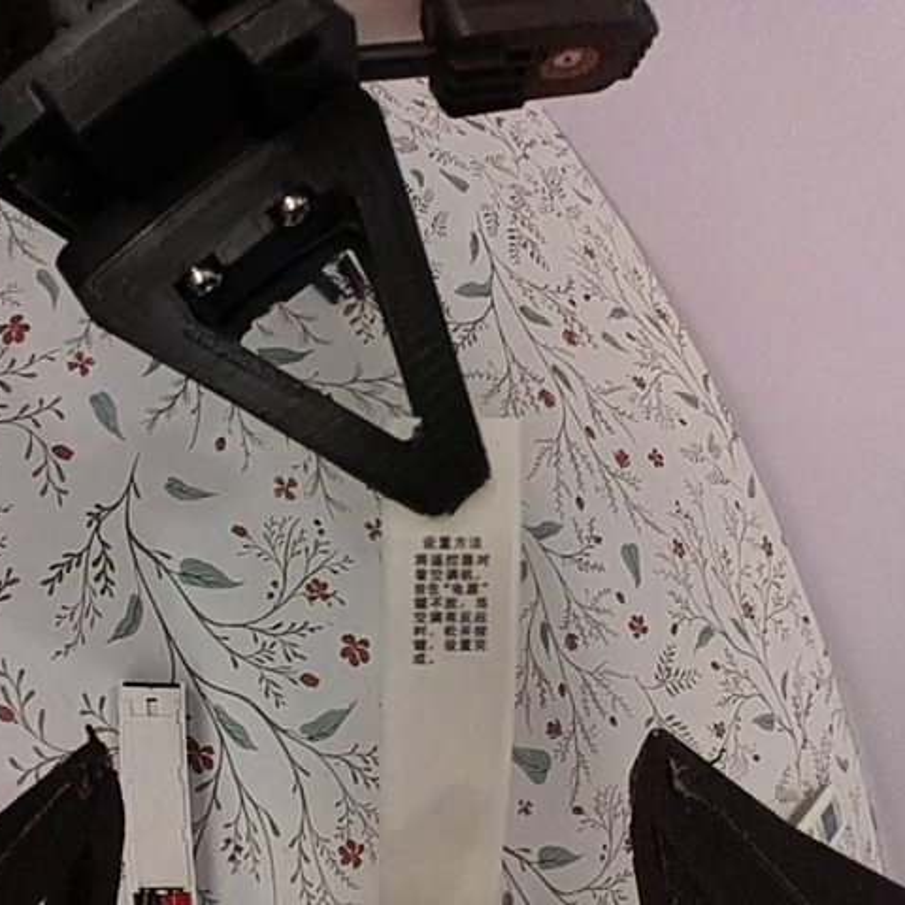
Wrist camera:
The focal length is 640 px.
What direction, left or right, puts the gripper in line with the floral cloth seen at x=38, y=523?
Left
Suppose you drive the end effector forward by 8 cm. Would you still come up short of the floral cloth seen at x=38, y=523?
Yes
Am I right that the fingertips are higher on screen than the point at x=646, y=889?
Yes
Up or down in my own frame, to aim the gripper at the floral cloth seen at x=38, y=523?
Down
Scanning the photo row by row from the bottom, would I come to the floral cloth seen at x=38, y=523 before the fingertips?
No
